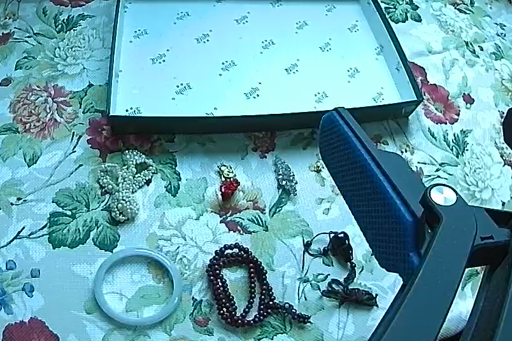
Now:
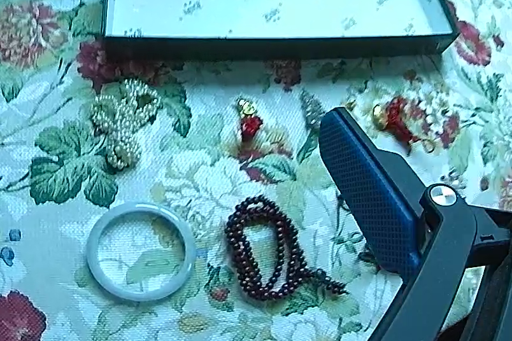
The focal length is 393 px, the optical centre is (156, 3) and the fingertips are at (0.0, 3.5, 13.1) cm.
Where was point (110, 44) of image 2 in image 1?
[114, 121]
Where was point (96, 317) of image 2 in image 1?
[100, 338]
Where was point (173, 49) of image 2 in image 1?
[166, 126]
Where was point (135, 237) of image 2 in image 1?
[133, 275]
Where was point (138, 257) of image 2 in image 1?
[135, 291]
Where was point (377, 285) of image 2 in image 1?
[340, 317]
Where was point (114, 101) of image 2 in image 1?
[117, 167]
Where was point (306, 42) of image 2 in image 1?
[281, 117]
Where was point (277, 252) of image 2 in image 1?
[249, 289]
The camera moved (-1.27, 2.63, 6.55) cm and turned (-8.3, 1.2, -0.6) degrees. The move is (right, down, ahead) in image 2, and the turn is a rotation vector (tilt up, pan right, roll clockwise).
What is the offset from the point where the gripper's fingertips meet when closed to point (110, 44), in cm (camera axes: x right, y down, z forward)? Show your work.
Match in image 1: (114, 121)
Lens distortion: too large to triangulate
Depth by eye ≈ 29.1 cm
Right of the camera = (x - centre x) * depth / focal length = (110 - 156) * 29.1 / 393 = -3.4 cm
Down from the camera = (y - centre y) * depth / focal length = (44 - 3) * 29.1 / 393 = 3.0 cm
From the fingertips = (right, down, depth) - fingertips = (-3.4, 3.0, 29.1) - (0.0, 3.5, 13.1) = (-3.4, -0.5, 16.0) cm
Between the fingers? no
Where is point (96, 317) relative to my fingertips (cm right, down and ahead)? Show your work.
Match in image 1: (100, 338)
Lens distortion: too large to triangulate
Depth by eye ≈ 18.6 cm
Right of the camera ≈ -3.8 cm
Down from the camera ≈ 19.8 cm
From the fingertips = (right, down, depth) - fingertips = (-3.8, 19.8, 18.6) - (0.0, 3.5, 13.1) = (-3.8, 16.3, 5.5) cm
Between the fingers? no
